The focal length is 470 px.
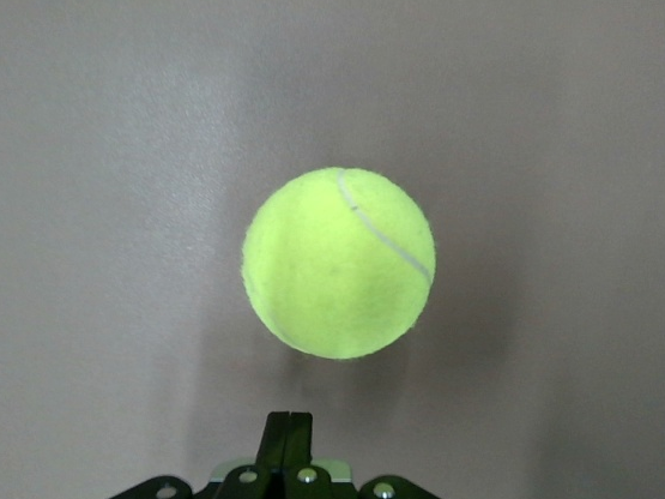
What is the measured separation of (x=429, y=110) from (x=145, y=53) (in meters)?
0.110

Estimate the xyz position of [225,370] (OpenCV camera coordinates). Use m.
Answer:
(-0.043, 0.048, 0.183)

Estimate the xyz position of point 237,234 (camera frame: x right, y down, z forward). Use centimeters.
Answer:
(-3.7, -0.6, 18.0)

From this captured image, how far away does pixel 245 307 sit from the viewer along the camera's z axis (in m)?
0.182

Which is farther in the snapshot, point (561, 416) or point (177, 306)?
point (561, 416)

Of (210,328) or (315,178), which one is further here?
(210,328)

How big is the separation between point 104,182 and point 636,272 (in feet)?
0.718

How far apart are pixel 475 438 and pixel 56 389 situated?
0.172 m

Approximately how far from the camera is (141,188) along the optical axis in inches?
6.87

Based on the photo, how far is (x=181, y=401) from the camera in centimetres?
18.2

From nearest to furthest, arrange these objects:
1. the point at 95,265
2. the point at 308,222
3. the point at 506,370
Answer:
the point at 308,222, the point at 95,265, the point at 506,370

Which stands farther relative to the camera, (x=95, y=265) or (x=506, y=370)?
(x=506, y=370)

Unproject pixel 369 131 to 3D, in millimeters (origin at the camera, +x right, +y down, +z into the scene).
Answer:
(14, -46, 183)

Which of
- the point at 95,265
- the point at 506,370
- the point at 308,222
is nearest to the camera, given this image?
the point at 308,222

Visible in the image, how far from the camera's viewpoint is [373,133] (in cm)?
18.3

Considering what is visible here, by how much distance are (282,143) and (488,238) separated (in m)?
0.091

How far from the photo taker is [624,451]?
203mm

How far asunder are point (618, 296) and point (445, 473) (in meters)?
0.105

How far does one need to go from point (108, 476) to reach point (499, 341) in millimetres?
169

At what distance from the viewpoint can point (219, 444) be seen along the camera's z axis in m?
0.184

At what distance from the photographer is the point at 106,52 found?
0.170 m

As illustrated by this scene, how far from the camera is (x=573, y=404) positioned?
19.9cm

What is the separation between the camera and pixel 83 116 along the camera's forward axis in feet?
0.560
